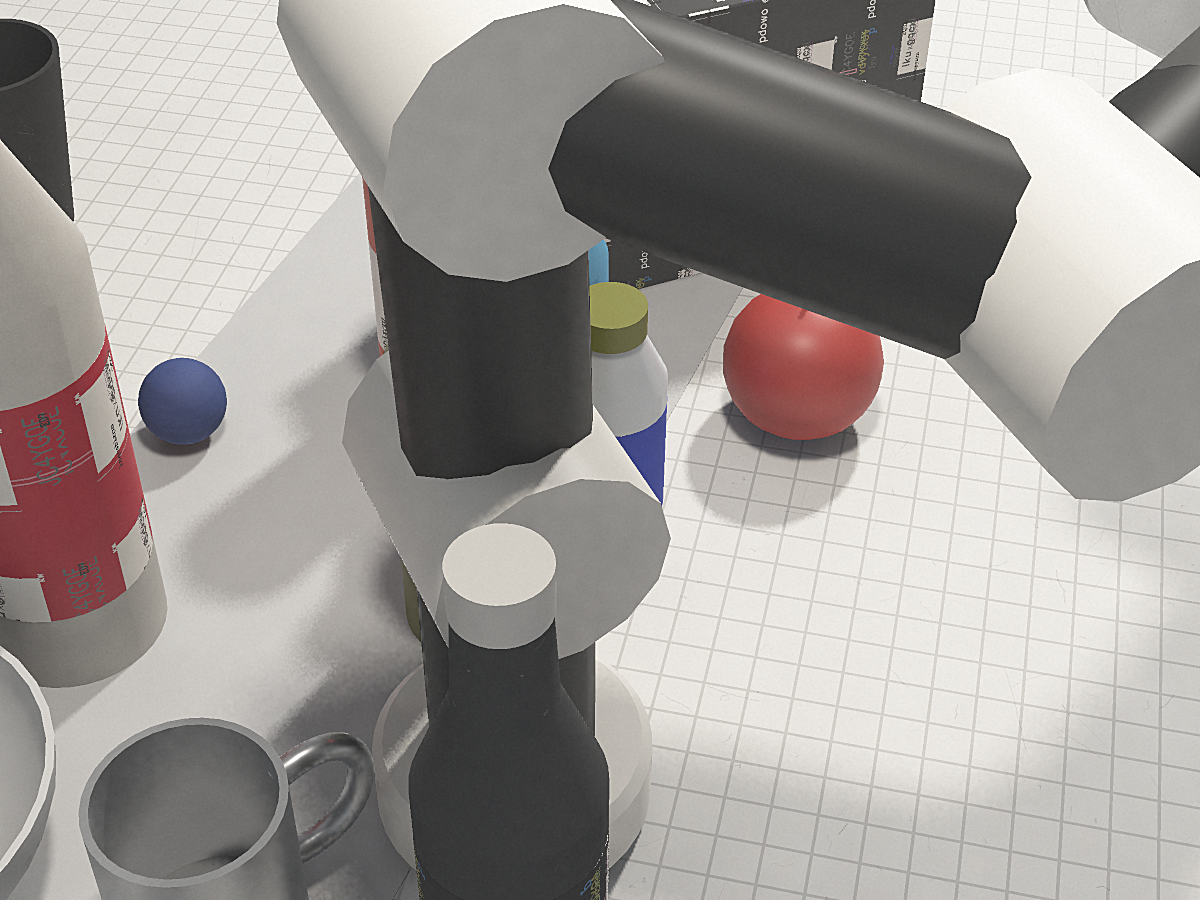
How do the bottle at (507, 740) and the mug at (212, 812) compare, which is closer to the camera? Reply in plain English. The closer one is the bottle.
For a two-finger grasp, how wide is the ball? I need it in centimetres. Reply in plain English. About 3.9 cm across.
